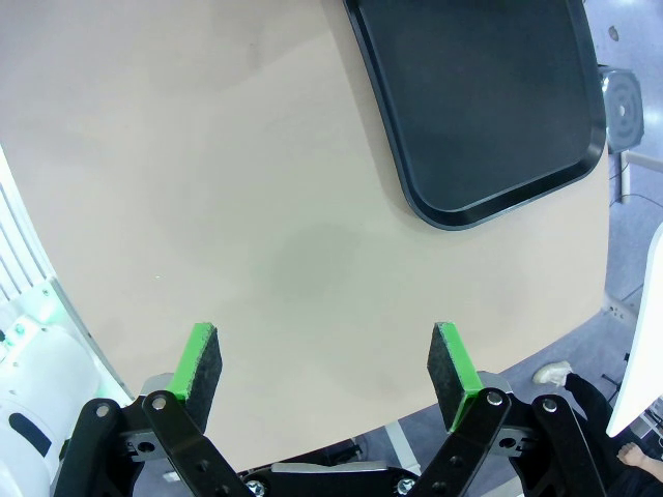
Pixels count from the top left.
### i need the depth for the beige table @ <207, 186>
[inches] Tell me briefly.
Around 11.1in.

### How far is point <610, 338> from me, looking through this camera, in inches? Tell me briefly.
Depth: 73.2in.

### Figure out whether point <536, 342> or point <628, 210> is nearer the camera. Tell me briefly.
That would be point <536, 342>.

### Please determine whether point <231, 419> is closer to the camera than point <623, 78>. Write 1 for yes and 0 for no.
1

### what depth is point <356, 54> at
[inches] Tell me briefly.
It's 10.5in away.

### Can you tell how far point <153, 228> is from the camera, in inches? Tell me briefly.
Maybe 11.2in.

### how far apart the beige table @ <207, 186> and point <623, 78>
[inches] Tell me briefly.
I get 48.6in.

